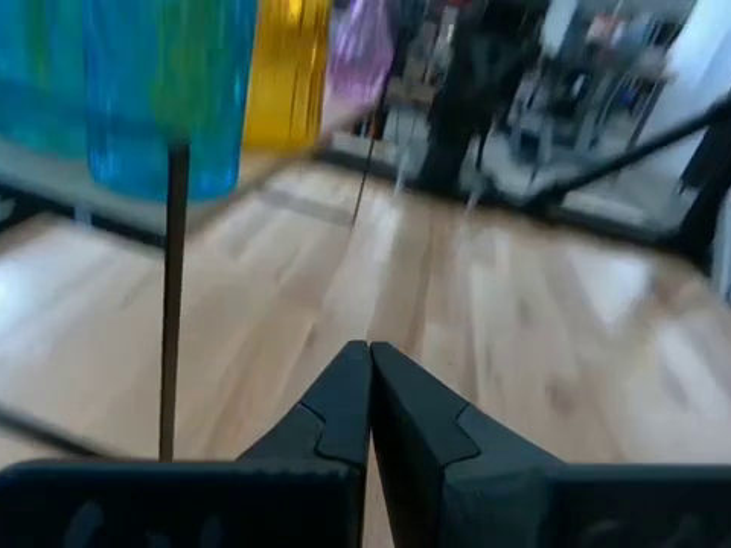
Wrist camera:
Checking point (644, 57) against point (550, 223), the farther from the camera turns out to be point (644, 57).
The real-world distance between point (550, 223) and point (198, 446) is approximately 24.5 in.
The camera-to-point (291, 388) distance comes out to 12.7 in.
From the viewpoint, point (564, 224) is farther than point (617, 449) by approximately 15.6 in.
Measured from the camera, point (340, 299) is 17.0 in away.
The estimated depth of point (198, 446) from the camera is 10.4 in.
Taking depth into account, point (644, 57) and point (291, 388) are 151.8 in apart.
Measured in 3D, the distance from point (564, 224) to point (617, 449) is 18.0 in.
